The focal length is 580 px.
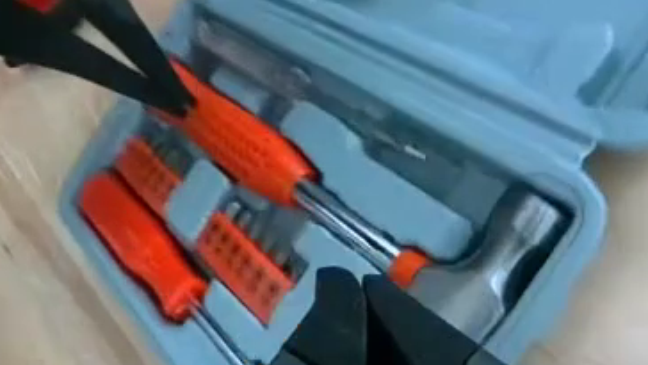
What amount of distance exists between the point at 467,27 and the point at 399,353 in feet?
0.470

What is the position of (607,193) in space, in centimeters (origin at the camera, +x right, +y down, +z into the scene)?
(7.9, 0.3, 16.3)

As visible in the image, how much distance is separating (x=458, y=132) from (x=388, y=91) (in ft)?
0.099

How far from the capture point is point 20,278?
304 millimetres

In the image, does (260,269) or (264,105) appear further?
(264,105)

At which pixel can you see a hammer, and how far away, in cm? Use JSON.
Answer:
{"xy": [499, 266], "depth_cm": 15.4}

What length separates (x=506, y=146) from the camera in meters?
0.164

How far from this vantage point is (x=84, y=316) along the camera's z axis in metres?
0.265

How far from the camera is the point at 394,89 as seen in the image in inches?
7.53

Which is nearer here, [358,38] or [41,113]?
[358,38]

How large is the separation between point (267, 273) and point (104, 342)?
0.104 m

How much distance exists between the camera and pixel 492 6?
19.2cm

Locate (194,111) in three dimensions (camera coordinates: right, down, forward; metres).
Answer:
(-0.052, -0.029, 0.236)

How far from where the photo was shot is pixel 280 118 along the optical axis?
0.716 ft

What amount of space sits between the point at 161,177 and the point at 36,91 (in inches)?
6.85

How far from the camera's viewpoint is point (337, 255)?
18.4cm

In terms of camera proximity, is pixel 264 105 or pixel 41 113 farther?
pixel 41 113

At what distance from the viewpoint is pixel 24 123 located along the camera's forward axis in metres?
0.356
